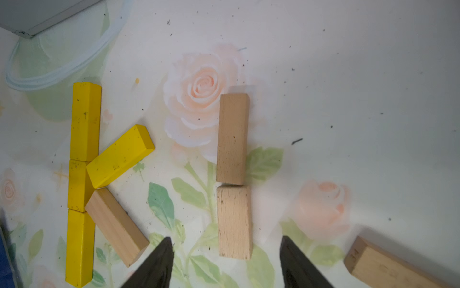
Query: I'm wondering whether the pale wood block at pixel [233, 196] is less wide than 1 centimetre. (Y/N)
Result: N
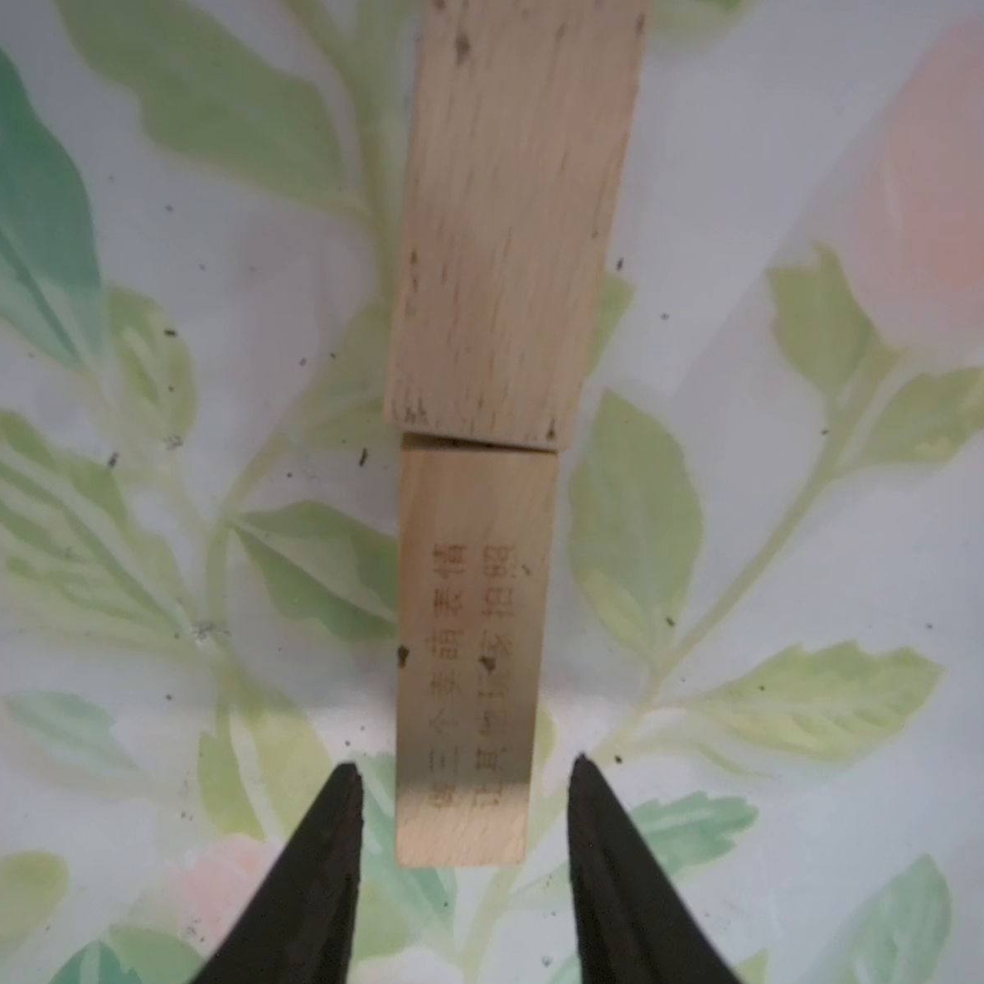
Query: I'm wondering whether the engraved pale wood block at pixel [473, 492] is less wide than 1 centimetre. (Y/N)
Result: N
